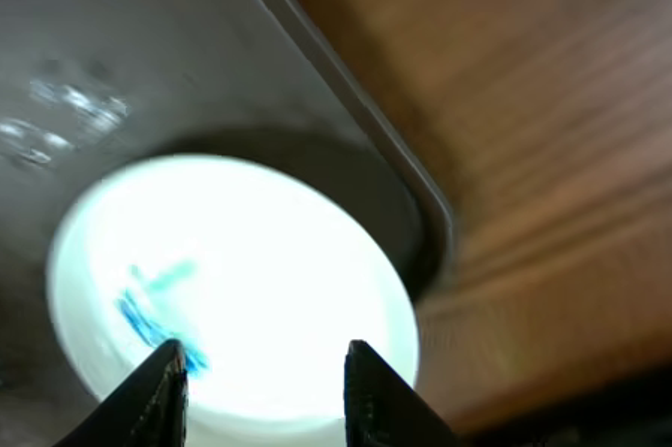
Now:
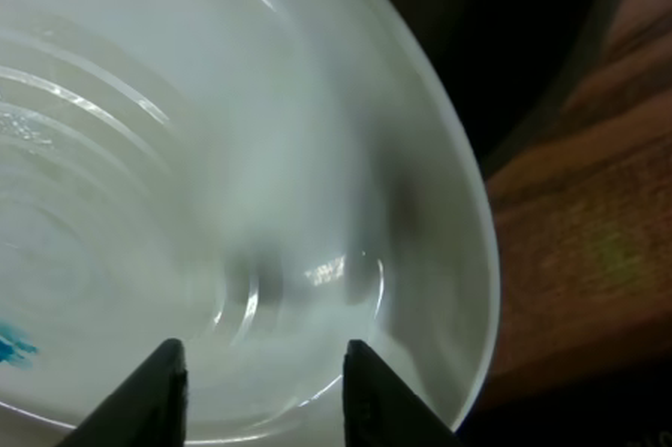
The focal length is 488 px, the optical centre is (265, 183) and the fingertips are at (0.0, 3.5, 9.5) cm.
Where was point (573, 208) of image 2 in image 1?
[464, 325]
